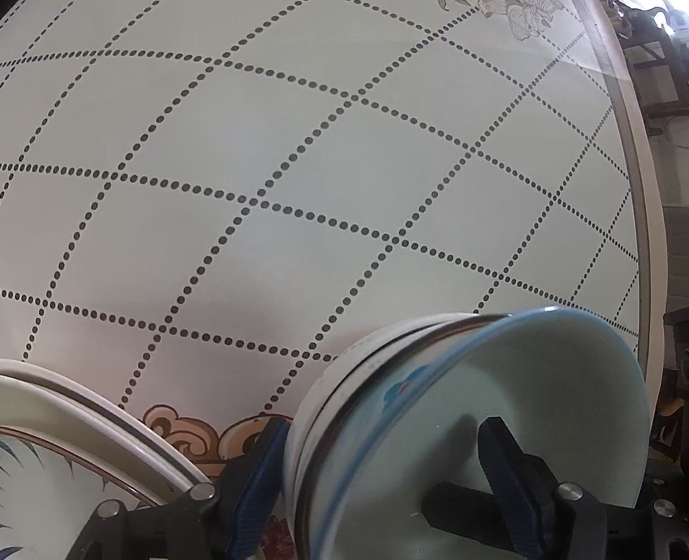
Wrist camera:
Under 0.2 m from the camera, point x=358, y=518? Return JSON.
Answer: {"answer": true}
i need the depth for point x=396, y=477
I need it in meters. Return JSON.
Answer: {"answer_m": 0.121}
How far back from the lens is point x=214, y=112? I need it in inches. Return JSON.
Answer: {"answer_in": 4.9}
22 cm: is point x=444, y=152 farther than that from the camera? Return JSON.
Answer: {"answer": false}
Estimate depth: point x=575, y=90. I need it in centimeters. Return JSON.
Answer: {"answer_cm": 17.1}
